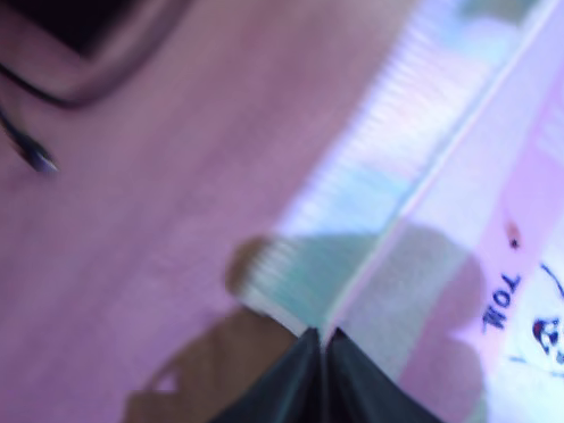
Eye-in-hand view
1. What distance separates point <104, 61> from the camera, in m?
0.33
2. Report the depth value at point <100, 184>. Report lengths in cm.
30
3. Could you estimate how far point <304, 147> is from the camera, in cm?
26
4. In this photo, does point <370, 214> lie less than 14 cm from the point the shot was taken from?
nope
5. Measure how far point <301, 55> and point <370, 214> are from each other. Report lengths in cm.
11
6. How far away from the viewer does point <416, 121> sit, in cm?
25
